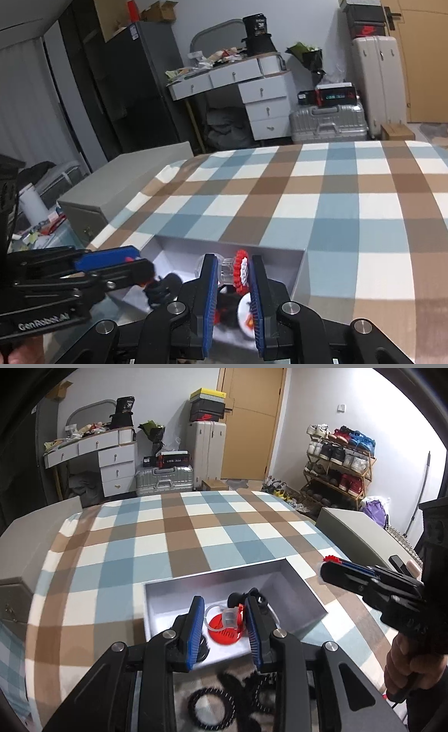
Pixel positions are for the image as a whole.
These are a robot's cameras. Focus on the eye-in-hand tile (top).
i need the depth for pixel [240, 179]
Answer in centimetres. 48.5 centimetres
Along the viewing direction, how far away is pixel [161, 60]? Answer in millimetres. 1884 millimetres
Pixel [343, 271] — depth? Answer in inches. 8.4 inches
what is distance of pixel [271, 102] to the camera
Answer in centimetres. 160.6 centimetres
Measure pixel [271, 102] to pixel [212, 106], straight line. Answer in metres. 0.797 metres
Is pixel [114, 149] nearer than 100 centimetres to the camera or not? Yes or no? no
